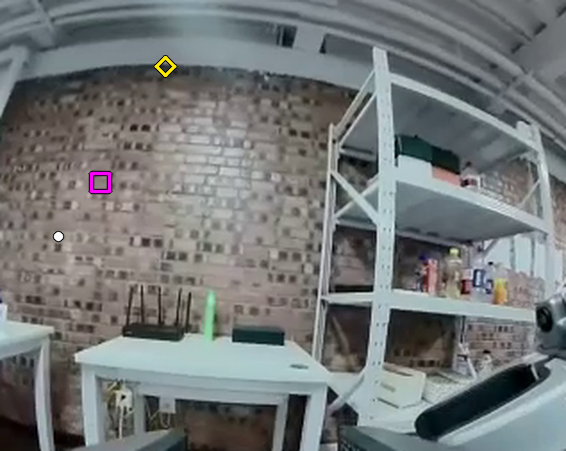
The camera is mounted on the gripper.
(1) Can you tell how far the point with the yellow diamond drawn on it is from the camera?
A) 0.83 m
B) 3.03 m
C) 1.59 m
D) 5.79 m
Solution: C) 1.59 m
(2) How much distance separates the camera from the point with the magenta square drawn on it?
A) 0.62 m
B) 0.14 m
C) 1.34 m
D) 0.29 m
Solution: C) 1.34 m
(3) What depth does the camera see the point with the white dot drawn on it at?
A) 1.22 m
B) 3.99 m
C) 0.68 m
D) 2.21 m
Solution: A) 1.22 m
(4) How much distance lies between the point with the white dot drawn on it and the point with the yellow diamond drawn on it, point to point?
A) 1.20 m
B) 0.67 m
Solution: A) 1.20 m
